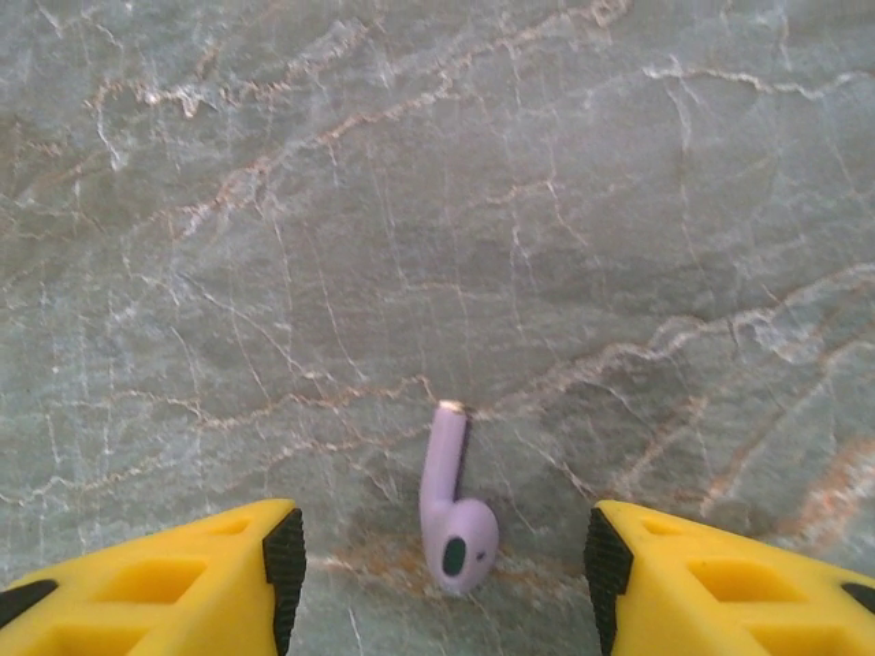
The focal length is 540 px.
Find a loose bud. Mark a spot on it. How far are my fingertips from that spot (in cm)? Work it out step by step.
Where the fingertips would meet: at (445, 524), depth: about 9.3 cm
Loose bud: at (450, 511), depth: about 9.4 cm
Forward = object depth - fingertip depth = 9.4 - 9.3 = 0.1 cm
Right of the fingertips: about 0.1 cm
Down from the fingertips: about -0.2 cm
Total distance = sqrt(forward^2 + right^2 + down^2) = sqrt(0.1^2 + 0.1^2 + (-0.2)^2) = 0.2 cm
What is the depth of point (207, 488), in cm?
11.9
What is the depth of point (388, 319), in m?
0.112
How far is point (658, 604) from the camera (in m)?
0.064
